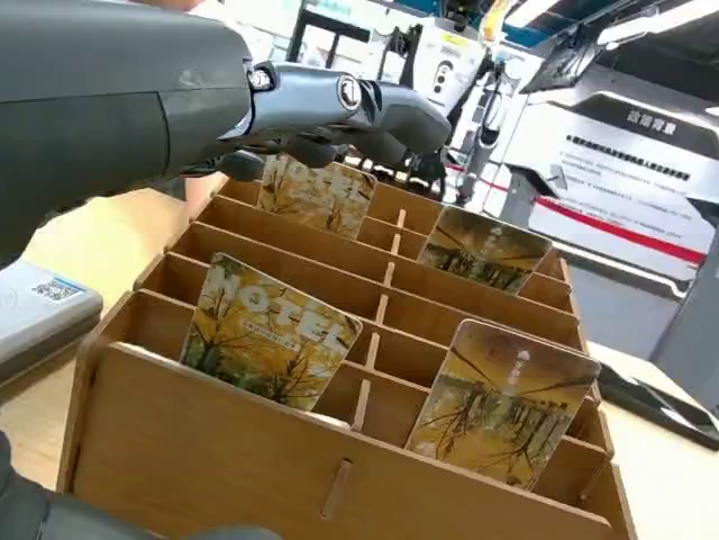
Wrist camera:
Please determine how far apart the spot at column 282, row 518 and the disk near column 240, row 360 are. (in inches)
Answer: No disk in this image
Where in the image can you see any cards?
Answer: column 269, row 327
